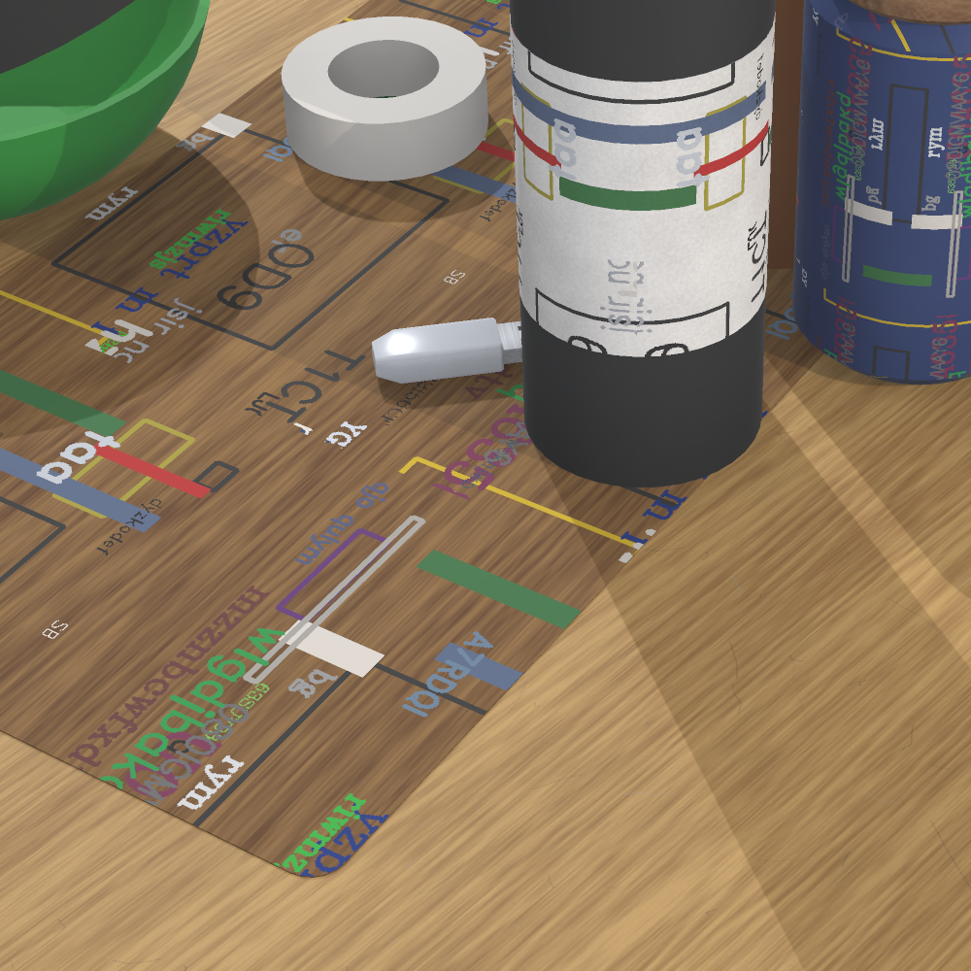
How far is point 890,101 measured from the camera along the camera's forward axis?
0.67 meters

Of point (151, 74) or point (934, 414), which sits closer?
point (934, 414)

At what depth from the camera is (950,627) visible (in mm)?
654

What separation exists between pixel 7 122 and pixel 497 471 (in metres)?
0.21

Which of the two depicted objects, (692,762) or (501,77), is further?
(501,77)

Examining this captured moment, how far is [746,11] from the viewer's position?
2.044ft

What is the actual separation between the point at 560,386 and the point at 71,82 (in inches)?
9.02

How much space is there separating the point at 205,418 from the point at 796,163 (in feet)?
0.55

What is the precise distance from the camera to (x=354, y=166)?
80.4cm

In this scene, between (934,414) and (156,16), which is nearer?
(934,414)

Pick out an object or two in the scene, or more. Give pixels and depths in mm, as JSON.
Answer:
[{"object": "plug", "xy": [447, 350], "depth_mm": 728}]

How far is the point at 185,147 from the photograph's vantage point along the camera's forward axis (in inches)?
32.39

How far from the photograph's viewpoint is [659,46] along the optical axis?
618 millimetres

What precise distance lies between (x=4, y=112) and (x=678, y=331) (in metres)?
0.26

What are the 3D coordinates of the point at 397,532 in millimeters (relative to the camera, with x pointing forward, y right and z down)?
(687, -21, 11)

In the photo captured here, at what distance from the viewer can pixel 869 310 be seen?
70.7 cm

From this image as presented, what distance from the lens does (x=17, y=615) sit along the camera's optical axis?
66.9 centimetres

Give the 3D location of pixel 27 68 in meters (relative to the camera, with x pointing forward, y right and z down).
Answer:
(0.846, -0.136, -0.124)
